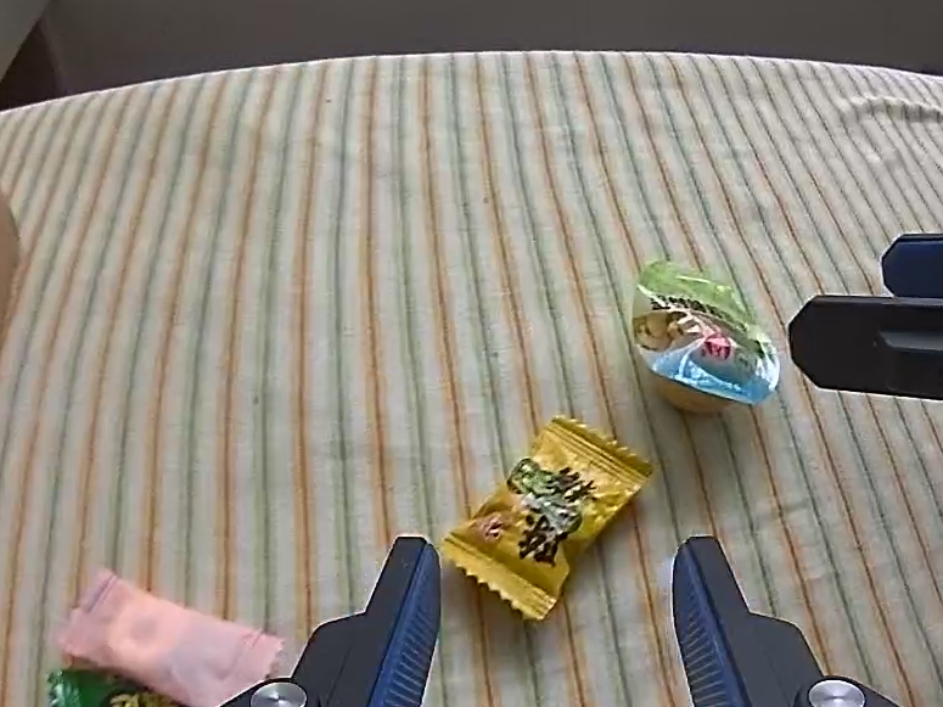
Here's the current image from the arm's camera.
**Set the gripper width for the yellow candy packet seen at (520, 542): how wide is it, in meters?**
0.022 meters

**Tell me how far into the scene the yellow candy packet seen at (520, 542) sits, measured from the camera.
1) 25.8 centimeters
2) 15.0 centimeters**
2) 15.0 centimeters

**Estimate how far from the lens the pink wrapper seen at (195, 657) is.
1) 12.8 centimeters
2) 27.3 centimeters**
1) 12.8 centimeters

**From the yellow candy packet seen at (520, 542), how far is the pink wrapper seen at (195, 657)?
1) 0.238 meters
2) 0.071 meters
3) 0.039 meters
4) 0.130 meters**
2) 0.071 meters

